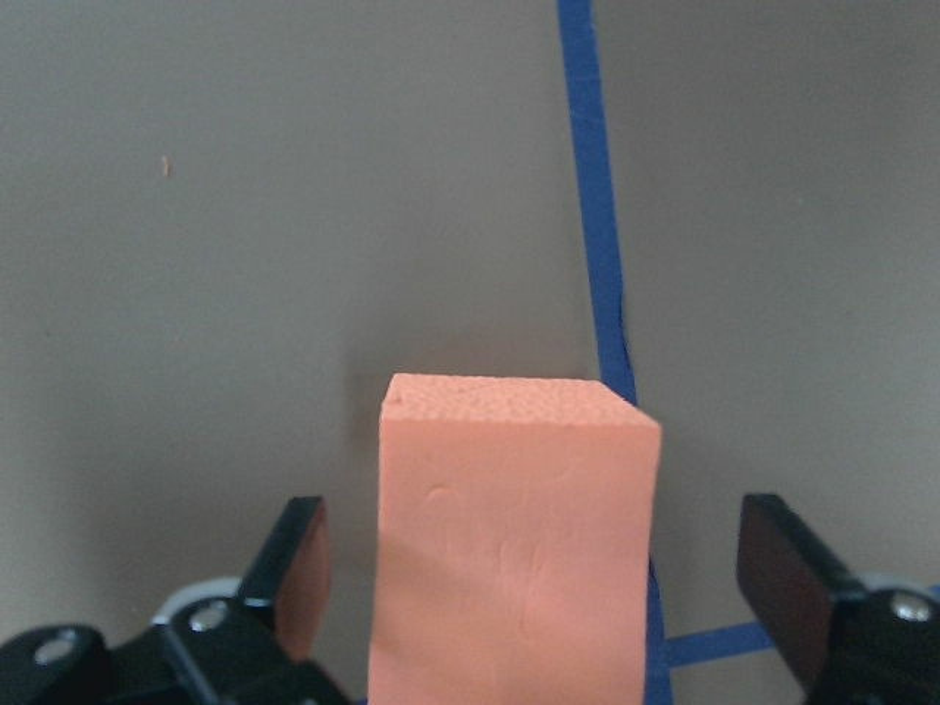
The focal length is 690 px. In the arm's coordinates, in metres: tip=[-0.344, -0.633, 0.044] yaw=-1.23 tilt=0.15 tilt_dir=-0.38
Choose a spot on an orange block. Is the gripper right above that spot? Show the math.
Orange block: at (517, 483)
Going straight down, the gripper lands at: (531, 517)
Gap right in the image ~ -0.006 m
Gap up in the image ~ 0.013 m
Image right, in the arm's axes = (cos(yaw), sin(yaw)) = (cos(-1.23), sin(-1.23)) = (0.334, -0.942)
Image up, in the arm's axes = (-sin(yaw), cos(yaw)) = (0.942, 0.334)
Move = gap right * image right + gap up * image up = -0.006 * (0.334, -0.942) + 0.013 * (0.942, 0.334) = (0.010, 0.010) m
Target = tip + move = (-0.344, -0.633) + (0.010, 0.010) = (-0.334, -0.623) m
Length of the move = sqrt(0.010**2 + 0.010**2) = 0.014 m
Lined up (within 0.02 m)? 0.014 < 0.02, so yes
